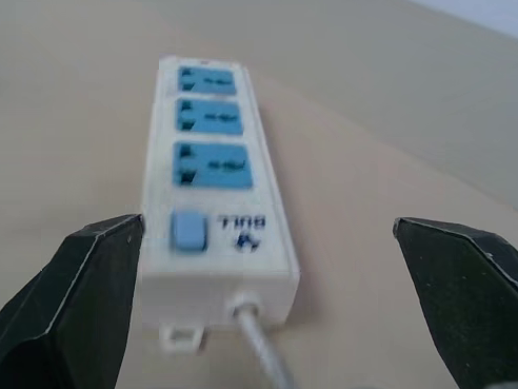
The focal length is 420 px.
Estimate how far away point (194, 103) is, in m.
0.242
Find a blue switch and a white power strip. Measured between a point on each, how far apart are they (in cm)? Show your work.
Blue switch: at (187, 224), depth ≈ 16.5 cm
White power strip: at (218, 251), depth ≈ 16.2 cm
Offset in the image plane ≈ 1.6 cm
Depth offset = 16.5 − 16.2 = 0.3 cm
Straight-line distance = √(offset in the image plane² + depth offset²) = √(1.6² + 0.3²) = 1.6 cm
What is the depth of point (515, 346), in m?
0.064
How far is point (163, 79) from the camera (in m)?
0.261
